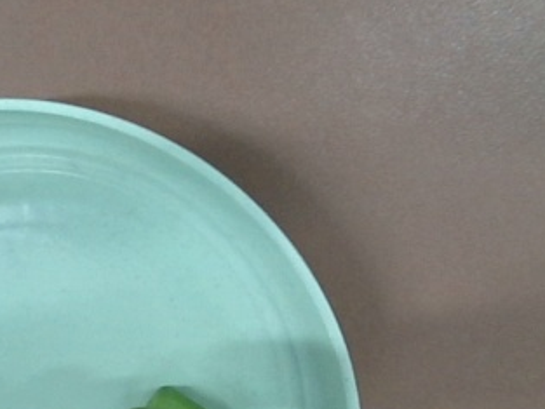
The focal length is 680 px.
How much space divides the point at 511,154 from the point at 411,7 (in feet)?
0.17

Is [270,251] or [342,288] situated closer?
[270,251]

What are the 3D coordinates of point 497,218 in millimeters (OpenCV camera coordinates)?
(66, 4, 210)

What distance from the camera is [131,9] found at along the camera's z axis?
0.20m

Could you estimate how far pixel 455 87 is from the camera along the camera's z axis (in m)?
0.20

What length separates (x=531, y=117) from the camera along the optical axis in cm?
20.7

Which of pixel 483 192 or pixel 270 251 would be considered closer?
pixel 270 251

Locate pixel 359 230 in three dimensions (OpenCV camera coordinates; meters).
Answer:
(0.026, 0.008, 0.210)

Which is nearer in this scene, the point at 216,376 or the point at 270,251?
the point at 270,251

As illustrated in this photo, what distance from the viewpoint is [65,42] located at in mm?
200

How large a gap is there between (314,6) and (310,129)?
0.118 ft

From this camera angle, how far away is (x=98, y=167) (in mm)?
194

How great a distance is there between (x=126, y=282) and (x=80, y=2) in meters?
0.09

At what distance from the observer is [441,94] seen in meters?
0.20

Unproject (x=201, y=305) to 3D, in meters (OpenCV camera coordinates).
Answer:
(-0.022, 0.031, 0.206)

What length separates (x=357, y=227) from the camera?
210 millimetres

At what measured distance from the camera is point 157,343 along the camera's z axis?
0.683 ft

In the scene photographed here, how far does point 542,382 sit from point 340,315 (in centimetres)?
6.5

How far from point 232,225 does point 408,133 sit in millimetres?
59

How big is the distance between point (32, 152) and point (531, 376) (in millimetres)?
166

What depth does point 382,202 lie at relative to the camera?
0.685 ft
